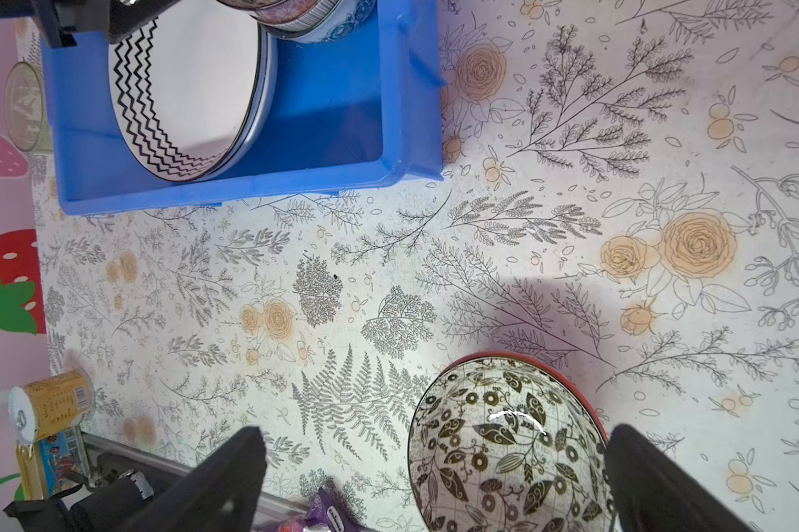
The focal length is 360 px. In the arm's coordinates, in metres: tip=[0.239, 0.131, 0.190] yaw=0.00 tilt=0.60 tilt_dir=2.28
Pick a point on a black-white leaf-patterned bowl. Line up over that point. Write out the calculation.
Black-white leaf-patterned bowl: at (510, 487)
Where the gripper would land: (532, 313)
Gap right in the picture ~ -0.009 m
Gap up in the picture ~ -0.105 m
Picture right, in the arm's axes = (cos(yaw), sin(yaw)) = (cos(0.00), sin(0.00)) = (1.000, 0.000)
Picture up, in the arm's axes = (-sin(yaw), cos(yaw)) = (0.000, 1.000)
Move = gap right * picture right + gap up * picture up = -0.009 * (1.000, 0.000) + (-0.105) * (0.000, 1.000) = (-0.009, -0.105) m
Target = tip + move = (0.239, 0.131) + (-0.009, -0.105) = (0.230, 0.026) m
Distance to move = sqrt((-0.009)**2 + (-0.105)**2) = 0.105 m
Already lined up (within 0.02 m)? 0.105 >= 0.02, so no
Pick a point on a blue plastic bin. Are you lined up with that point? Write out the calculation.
Blue plastic bin: at (352, 130)
Where the gripper would land: (532, 313)
Gap right in the picture ~ -0.151 m
Gap up in the picture ~ 0.139 m
Picture right, in the arm's axes = (cos(yaw), sin(yaw)) = (cos(0.00), sin(0.00)) = (1.000, 0.000)
Picture up, in the arm's axes = (-sin(yaw), cos(yaw)) = (0.000, 1.000)
Move = gap right * picture right + gap up * picture up = -0.151 * (1.000, 0.000) + 0.139 * (0.000, 1.000) = (-0.151, 0.139) m
Target = tip + move = (0.239, 0.131) + (-0.151, 0.139) = (0.088, 0.270) m
Distance to move = sqrt((-0.151)**2 + 0.139**2) = 0.205 m
Lined up (within 0.02 m)? 0.205 >= 0.02, so no
